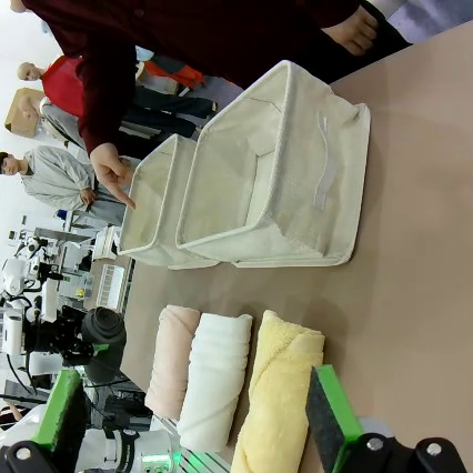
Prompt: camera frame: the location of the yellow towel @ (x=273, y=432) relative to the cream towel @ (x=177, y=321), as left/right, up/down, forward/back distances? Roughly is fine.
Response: Right: 127 millimeters / down: 91 millimeters / back: 303 millimeters

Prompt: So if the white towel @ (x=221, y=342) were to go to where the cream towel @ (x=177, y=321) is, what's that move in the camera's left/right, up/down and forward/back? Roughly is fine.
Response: Left: 74 millimeters / up: 12 millimeters / forward: 153 millimeters

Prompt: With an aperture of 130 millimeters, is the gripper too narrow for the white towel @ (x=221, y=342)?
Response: No

